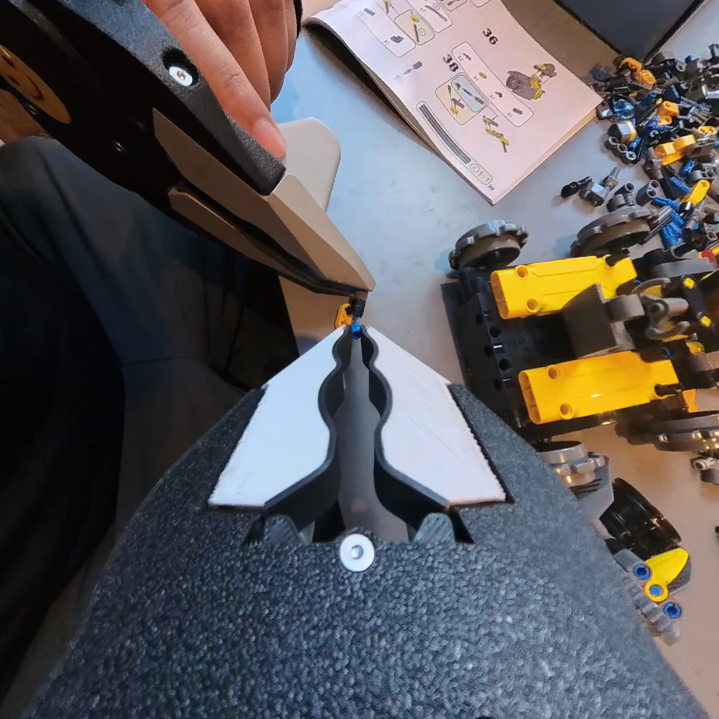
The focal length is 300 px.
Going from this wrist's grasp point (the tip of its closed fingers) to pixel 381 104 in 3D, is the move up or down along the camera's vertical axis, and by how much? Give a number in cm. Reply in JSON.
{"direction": "up", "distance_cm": 15.8}

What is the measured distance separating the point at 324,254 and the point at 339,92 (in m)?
0.148

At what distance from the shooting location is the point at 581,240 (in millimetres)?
174

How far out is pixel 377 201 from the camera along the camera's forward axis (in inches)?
7.34

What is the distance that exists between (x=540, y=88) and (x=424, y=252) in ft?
0.527

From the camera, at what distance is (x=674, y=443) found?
148mm

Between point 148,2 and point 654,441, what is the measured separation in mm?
267

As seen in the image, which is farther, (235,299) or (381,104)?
(235,299)

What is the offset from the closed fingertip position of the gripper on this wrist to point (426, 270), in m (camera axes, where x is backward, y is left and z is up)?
(-0.027, -0.040, 0.039)

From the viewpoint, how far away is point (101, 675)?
0.039 m

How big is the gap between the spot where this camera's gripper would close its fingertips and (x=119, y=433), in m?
0.198

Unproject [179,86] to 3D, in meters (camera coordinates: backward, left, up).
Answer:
(-0.086, 0.051, 0.078)

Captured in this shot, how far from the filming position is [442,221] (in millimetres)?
189

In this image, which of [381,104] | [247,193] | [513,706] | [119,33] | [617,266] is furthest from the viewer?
[381,104]

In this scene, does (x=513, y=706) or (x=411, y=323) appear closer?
(x=513, y=706)

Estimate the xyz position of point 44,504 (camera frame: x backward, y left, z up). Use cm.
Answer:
(-16.4, 17.1, -7.9)

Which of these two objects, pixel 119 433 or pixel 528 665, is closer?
pixel 528 665

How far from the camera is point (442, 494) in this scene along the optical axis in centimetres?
6.5

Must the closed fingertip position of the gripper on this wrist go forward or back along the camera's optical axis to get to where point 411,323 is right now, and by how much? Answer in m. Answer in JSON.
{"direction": "forward", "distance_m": 0.019}

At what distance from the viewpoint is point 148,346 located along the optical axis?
0.837 ft

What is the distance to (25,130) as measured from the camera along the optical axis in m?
0.677

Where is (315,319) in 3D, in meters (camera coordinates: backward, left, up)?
(-0.166, 0.024, 0.022)

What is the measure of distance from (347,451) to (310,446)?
0.081m

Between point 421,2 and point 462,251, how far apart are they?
19.7 centimetres

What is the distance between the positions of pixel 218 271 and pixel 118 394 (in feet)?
0.488

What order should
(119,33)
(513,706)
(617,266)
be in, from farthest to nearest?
(617,266) > (119,33) > (513,706)

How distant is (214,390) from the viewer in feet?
0.885
